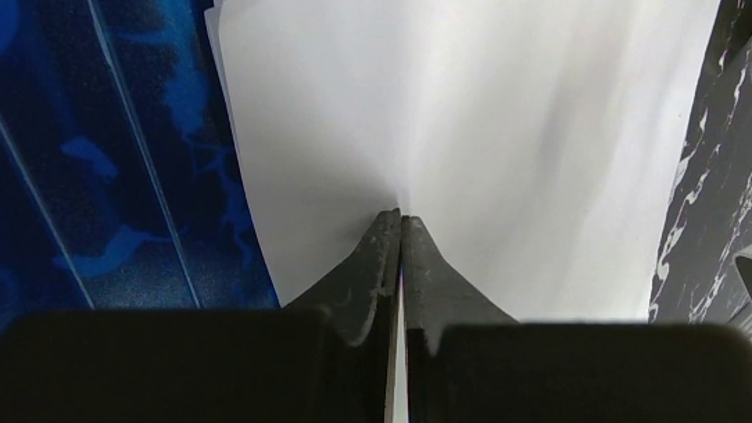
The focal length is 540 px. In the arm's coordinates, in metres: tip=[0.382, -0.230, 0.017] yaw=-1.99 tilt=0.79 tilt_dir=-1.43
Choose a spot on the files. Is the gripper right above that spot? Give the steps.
Files: at (490, 85)
Going straight down, the gripper lands at: (389, 219)
Error right in the picture ≈ 0.035 m
Error up in the picture ≈ 0.033 m
Picture right, in the arm's axes = (cos(yaw), sin(yaw)) = (cos(-1.99), sin(-1.99)) = (-0.407, -0.913)
Picture up, in the arm's axes = (-sin(yaw), cos(yaw)) = (0.913, -0.407)
Move = error right × picture right + error up × picture up = 0.035 × (-0.407, -0.913) + 0.033 × (0.913, -0.407) = (0.016, -0.045) m
Target = tip + move = (0.382, -0.230) + (0.016, -0.045) = (0.398, -0.275) m
Distance to move = √(0.016² + (-0.045)²) = 0.048 m
Lined up (within 0.02 m)? 0.048 ≥ 0.02, so no
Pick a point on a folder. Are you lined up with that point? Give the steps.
Folder: at (89, 139)
Going straight down, the gripper lands at: (389, 219)
Error right in the picture ≈ -0.066 m
Error up in the picture ≈ 0.045 m
Picture right, in the arm's axes = (cos(yaw), sin(yaw)) = (cos(-1.99), sin(-1.99)) = (-0.407, -0.913)
Picture up, in the arm's axes = (-sin(yaw), cos(yaw)) = (0.913, -0.407)
Move = error right × picture right + error up × picture up = -0.066 × (-0.407, -0.913) + 0.045 × (0.913, -0.407) = (0.068, 0.042) m
Target = tip + move = (0.382, -0.230) + (0.068, 0.042) = (0.450, -0.188) m
Distance to move = √(0.068² + 0.042²) = 0.080 m
Lined up (within 0.02 m)? 0.080 ≥ 0.02, so no
